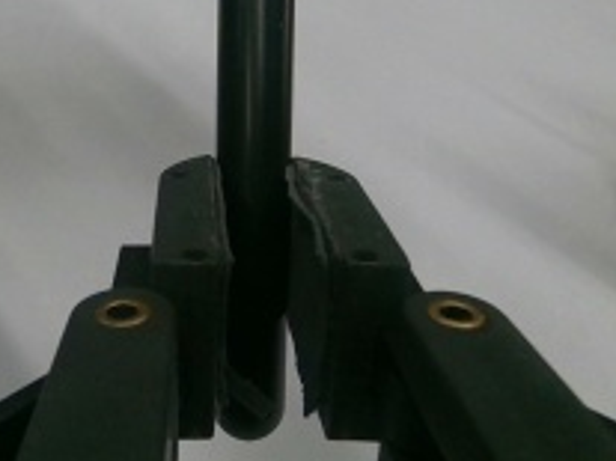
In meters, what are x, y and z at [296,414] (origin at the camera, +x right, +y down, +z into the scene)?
(-0.003, 0.041, 0.149)

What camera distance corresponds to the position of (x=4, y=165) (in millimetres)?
189

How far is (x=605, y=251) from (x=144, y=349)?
0.621 feet

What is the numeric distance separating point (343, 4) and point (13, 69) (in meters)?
0.168

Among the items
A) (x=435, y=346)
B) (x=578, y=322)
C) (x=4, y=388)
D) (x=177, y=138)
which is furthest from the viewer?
(x=177, y=138)

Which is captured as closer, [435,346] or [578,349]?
[435,346]

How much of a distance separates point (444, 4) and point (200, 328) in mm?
312

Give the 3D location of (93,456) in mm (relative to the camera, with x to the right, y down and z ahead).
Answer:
(-17, 18, 49)

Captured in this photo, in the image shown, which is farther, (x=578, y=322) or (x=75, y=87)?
(x=75, y=87)

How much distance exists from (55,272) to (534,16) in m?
0.291

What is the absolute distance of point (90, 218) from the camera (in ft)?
0.594

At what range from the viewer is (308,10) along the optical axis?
0.311 meters

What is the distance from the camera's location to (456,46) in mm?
310

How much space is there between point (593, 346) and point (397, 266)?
0.435 ft

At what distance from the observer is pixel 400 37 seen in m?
0.306

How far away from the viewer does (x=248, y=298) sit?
0.302ft

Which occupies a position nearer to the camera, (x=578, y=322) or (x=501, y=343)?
(x=501, y=343)

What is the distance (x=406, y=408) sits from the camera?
7.4 cm

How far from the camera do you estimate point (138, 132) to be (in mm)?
215

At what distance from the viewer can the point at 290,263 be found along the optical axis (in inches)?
3.58

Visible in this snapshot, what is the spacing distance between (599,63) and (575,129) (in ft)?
0.230

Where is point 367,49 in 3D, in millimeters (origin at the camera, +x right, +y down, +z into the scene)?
(25, -81, 292)

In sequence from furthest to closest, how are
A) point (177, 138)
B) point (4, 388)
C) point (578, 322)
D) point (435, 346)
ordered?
point (177, 138) → point (578, 322) → point (4, 388) → point (435, 346)
